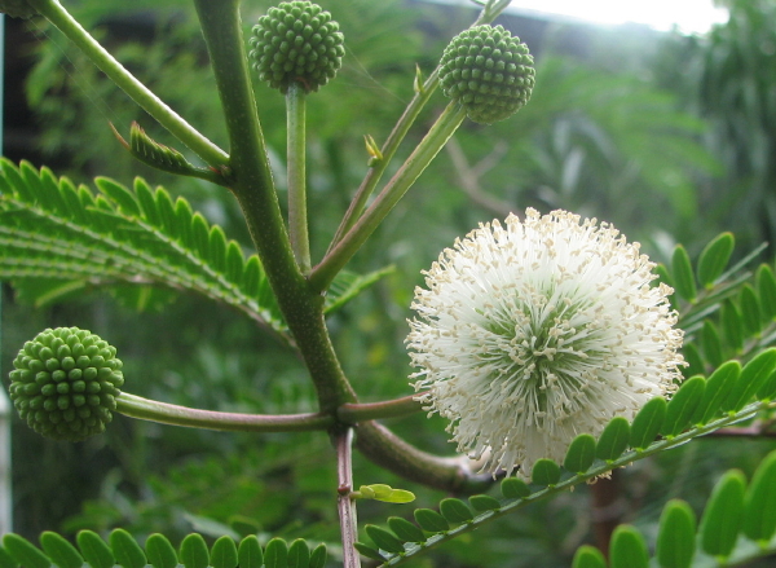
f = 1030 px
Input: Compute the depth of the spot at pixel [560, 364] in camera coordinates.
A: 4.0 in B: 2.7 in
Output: A
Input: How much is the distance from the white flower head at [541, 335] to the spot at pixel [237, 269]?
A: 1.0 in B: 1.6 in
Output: B
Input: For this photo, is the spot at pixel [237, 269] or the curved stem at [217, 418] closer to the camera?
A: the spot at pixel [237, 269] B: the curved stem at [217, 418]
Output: B
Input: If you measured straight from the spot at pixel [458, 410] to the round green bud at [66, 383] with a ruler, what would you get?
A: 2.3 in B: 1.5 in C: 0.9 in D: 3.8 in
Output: B
